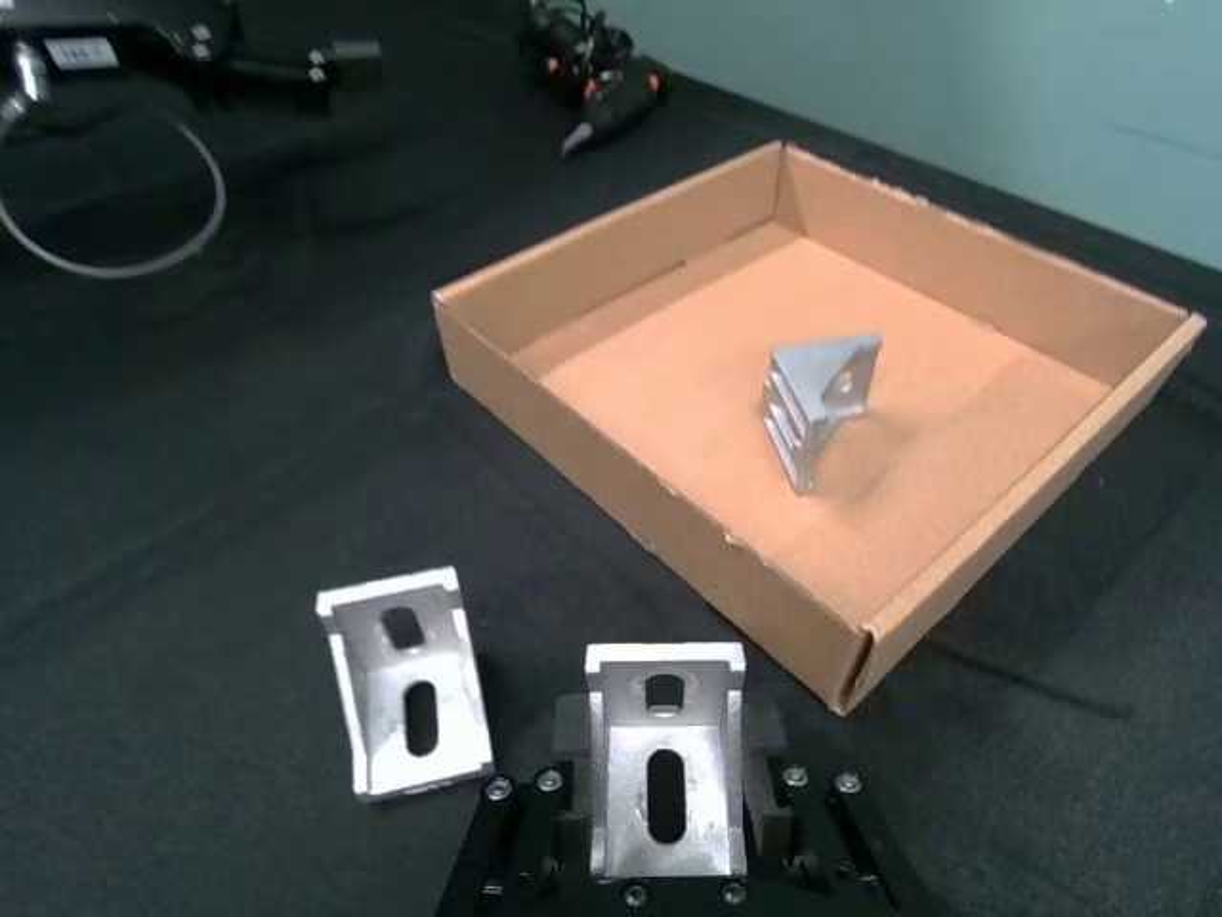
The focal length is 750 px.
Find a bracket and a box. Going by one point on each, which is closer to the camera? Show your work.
Bracket: at (816, 386), depth ≈ 25.0 cm
Box: at (621, 339), depth ≈ 32.8 cm
Compare the depths: 25.0 < 32.8
Closer to the camera: bracket
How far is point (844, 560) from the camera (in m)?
0.25
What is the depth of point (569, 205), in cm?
41.5
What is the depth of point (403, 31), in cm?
62.4
